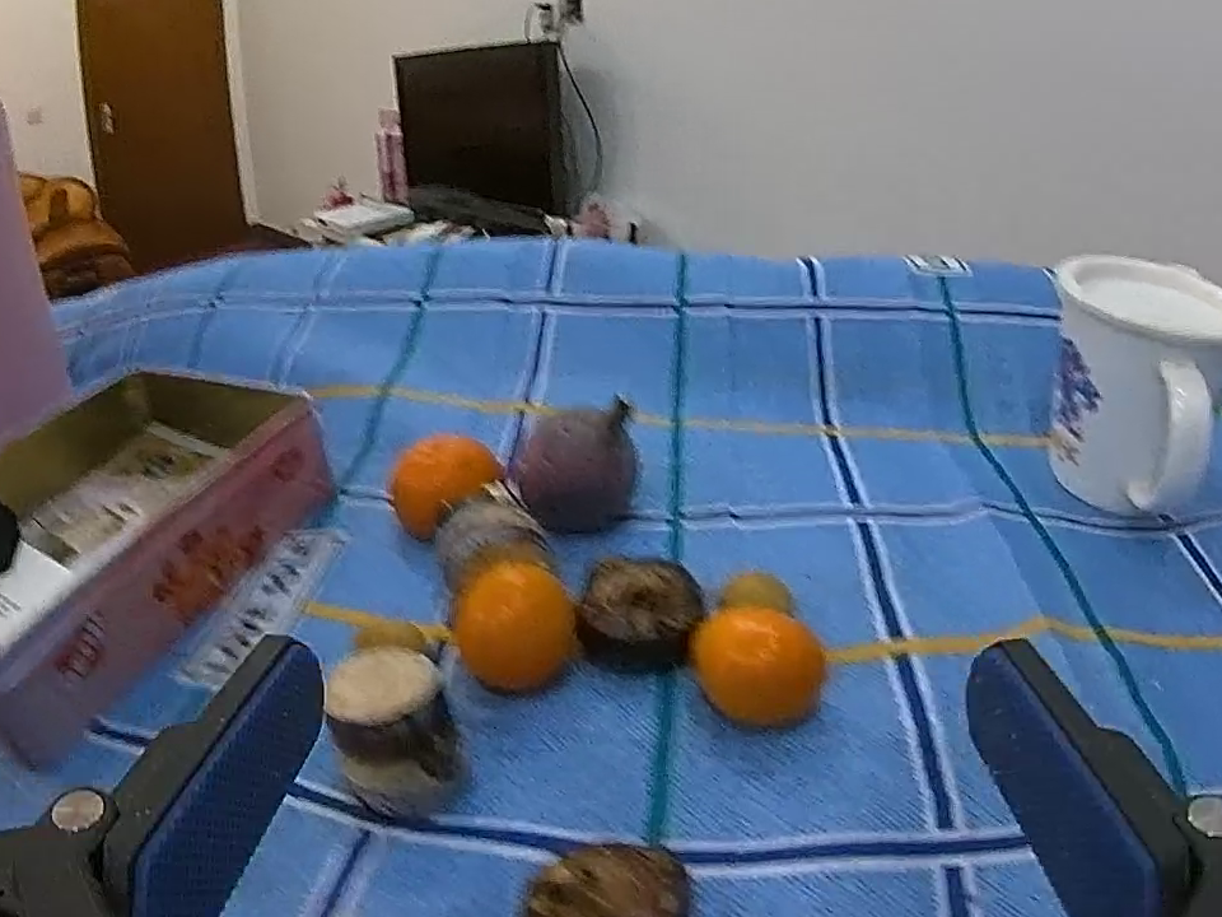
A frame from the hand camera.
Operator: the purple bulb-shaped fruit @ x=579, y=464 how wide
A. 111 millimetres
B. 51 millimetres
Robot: B.
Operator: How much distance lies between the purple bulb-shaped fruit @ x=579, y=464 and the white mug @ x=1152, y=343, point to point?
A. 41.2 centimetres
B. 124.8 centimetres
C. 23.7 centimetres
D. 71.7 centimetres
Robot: C.
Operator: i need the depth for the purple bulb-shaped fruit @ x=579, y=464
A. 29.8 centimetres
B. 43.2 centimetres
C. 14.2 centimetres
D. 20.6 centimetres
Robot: A.
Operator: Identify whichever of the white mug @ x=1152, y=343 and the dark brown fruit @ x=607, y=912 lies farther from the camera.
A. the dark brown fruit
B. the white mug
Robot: B.
